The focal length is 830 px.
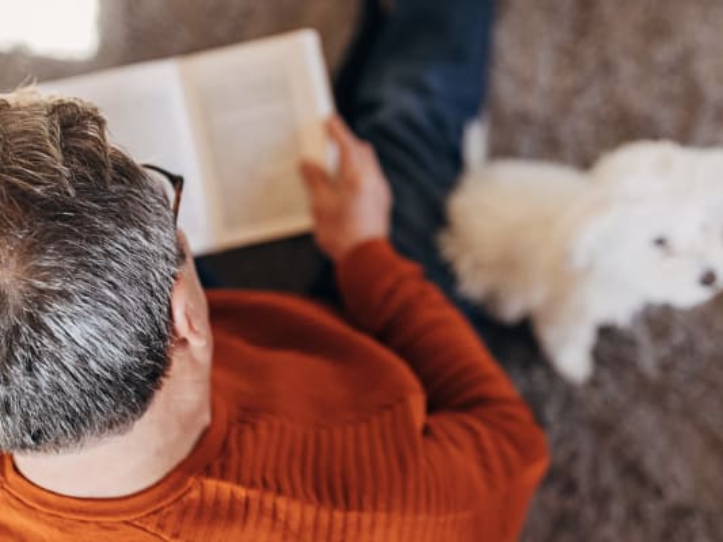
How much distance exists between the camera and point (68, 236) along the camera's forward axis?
49 centimetres

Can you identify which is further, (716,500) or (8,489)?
(716,500)

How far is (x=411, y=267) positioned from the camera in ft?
2.98

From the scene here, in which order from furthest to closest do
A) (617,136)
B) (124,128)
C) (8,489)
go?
(617,136) → (124,128) → (8,489)

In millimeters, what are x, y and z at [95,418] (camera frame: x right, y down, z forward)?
(-167, 93, 541)

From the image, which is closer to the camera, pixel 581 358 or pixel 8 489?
pixel 8 489

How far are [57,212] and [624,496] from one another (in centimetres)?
86

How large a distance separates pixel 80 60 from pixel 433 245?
24.0 inches

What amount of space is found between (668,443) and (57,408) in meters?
0.84

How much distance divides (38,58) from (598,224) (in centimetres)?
87

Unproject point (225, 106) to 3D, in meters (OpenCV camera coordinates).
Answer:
(-0.17, -0.21, 1.08)

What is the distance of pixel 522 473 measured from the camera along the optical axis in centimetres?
77

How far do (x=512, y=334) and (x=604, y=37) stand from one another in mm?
480

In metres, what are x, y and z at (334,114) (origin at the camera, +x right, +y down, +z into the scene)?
(-0.03, -0.20, 1.06)

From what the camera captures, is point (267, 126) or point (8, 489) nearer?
point (8, 489)

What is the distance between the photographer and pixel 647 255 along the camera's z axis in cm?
94

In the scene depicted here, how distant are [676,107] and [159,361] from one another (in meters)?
0.94

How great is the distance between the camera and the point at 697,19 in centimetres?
122

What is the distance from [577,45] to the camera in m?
1.25

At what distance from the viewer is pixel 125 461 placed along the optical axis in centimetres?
59

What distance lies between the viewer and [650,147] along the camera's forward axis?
928 mm

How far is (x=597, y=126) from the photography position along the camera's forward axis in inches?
48.2

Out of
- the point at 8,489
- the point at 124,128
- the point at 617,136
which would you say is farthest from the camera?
the point at 617,136
